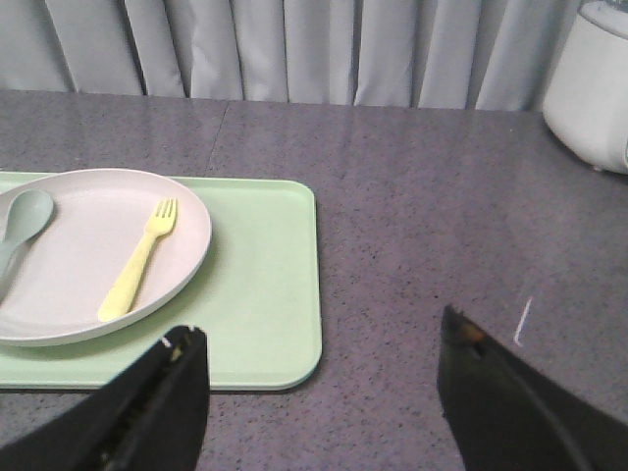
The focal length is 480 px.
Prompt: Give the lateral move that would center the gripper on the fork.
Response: 0.159 meters left.

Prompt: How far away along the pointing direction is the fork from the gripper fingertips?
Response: The fork: 0.240 meters.

